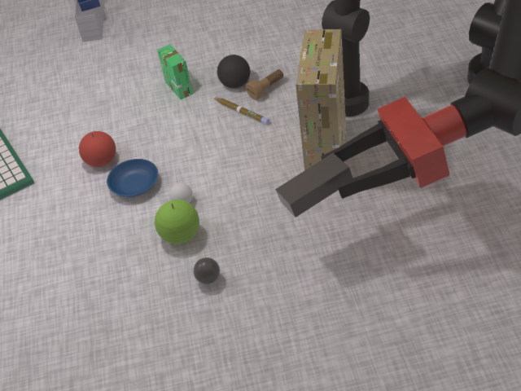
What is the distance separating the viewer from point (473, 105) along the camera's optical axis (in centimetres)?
121.2

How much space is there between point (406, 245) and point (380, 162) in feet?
0.64

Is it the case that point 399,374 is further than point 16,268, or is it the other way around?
point 16,268

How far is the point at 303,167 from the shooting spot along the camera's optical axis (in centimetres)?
145.3

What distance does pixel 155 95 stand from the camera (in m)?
1.64

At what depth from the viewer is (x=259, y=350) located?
1200 mm

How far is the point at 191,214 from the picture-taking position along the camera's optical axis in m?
1.33

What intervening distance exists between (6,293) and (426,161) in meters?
0.71

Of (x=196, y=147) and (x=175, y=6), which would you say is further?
(x=175, y=6)

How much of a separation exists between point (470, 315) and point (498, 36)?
0.45 meters

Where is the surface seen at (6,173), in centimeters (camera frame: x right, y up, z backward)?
(-47.5, 4.2, -150.7)

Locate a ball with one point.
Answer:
(206, 270)

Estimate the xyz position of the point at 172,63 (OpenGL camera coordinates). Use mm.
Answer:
(-171, 255, -1567)

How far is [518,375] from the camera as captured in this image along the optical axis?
1.12m

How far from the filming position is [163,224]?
4.324 feet

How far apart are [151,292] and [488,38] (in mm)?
749

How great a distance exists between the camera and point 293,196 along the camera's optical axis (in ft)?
4.00

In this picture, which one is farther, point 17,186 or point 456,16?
point 456,16
